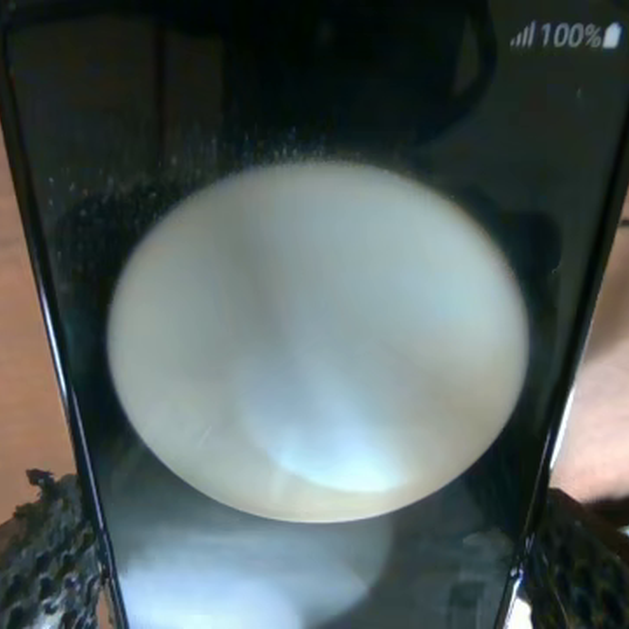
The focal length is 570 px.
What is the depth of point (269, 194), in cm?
6.9
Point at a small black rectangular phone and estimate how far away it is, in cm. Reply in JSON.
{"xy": [476, 95], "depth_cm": 6.5}
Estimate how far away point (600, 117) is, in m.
0.065
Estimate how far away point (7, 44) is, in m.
0.063
